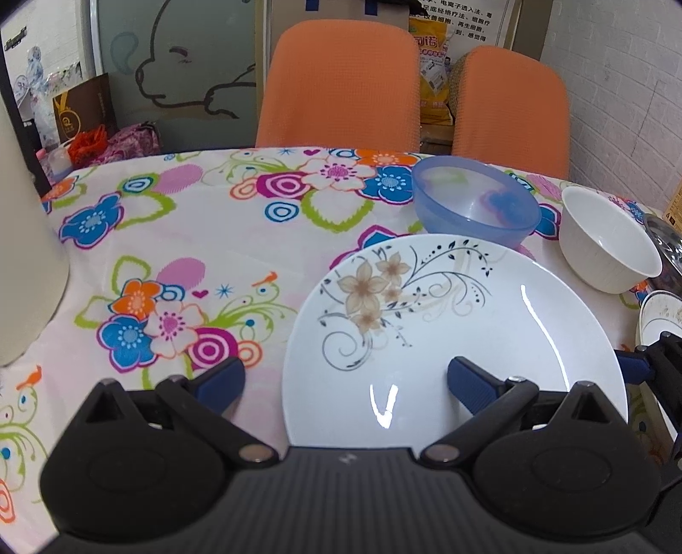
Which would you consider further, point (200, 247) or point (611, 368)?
point (200, 247)

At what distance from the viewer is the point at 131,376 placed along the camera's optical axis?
13.6cm

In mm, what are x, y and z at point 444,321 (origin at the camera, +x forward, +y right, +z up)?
(166, 50, -20)

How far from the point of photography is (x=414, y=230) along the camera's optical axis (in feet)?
0.777

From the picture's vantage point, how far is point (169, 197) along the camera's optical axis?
0.248 m

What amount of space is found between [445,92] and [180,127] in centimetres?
108.5

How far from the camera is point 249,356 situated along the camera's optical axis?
0.511 feet

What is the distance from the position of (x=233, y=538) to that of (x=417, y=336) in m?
0.135

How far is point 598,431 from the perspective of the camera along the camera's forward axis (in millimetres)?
54

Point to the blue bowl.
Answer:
(473, 204)

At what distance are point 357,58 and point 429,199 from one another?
0.591m

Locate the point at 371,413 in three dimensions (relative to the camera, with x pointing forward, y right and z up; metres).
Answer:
(0.135, 0.009, -0.059)

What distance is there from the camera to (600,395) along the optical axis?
2.96 inches

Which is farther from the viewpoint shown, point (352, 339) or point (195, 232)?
point (195, 232)

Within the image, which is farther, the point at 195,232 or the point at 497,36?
the point at 497,36

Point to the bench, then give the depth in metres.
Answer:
[204,238], 0.214 metres

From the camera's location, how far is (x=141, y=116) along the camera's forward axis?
40.43 inches

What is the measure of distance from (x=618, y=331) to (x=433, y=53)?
1054 millimetres

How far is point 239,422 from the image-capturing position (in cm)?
13.2
